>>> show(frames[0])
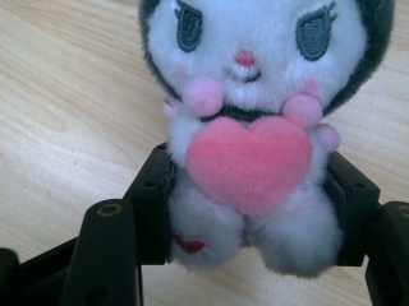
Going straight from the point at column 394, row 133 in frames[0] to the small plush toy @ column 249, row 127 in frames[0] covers 0.15 m.
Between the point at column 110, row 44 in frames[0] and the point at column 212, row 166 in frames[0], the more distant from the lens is the point at column 110, row 44 in frames[0].
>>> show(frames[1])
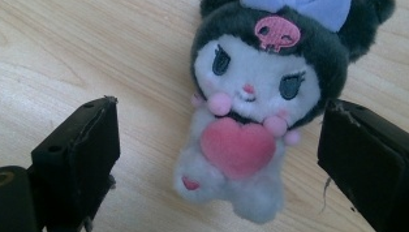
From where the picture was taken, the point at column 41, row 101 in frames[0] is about 0.17 m away.
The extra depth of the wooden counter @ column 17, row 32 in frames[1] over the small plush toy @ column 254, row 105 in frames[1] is 0.03 m.
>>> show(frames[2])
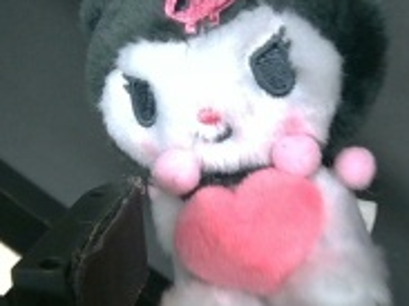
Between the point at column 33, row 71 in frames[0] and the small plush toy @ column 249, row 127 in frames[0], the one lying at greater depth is the point at column 33, row 71 in frames[0].
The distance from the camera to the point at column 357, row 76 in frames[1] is 0.18 m.
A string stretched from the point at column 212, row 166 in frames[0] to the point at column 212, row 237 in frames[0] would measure 0.02 m.
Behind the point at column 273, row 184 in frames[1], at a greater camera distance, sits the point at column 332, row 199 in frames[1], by 0.05 m.
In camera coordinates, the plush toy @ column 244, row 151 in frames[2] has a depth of 0.10 m.
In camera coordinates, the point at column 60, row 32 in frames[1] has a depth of 0.15 m.
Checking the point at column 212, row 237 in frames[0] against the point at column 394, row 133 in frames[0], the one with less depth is the point at column 212, row 237 in frames[0].
